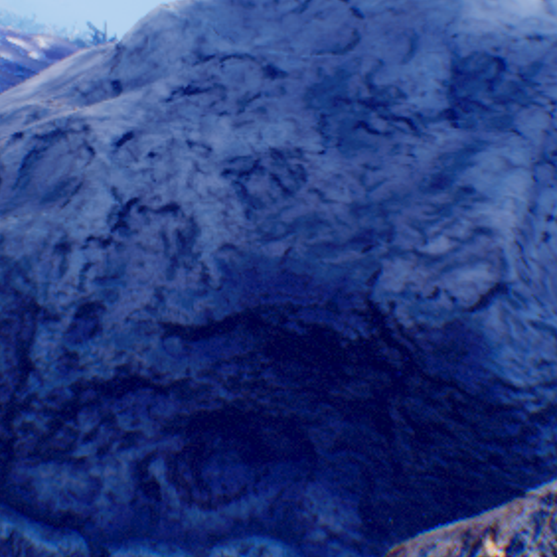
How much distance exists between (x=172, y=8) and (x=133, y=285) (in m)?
2.36

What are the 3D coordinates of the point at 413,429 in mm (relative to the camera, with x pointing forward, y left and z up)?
(4069, -737, -812)

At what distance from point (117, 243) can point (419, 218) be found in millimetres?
1897

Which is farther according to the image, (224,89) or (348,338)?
(224,89)

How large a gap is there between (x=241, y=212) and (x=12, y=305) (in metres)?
1.58

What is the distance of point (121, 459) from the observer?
4143 mm

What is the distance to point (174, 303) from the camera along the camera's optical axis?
4072 mm

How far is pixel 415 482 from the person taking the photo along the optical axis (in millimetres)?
4178

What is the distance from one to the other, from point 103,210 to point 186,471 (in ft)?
5.69

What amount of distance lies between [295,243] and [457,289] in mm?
972

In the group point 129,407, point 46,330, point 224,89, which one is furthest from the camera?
point 224,89

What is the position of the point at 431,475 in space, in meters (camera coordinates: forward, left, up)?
(4.09, -0.82, -1.05)

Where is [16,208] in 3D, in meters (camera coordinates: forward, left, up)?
(4.17, 1.82, 0.48)

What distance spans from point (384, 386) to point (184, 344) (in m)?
1.23

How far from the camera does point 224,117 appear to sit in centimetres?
440

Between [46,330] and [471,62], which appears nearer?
[46,330]

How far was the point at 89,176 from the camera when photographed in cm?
403

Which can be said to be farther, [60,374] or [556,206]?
[556,206]

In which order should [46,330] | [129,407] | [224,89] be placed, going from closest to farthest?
[46,330]
[129,407]
[224,89]

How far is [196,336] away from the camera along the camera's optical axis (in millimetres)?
4199

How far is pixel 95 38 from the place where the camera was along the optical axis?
8502mm

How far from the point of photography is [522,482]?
388 cm

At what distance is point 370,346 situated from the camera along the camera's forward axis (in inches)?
158
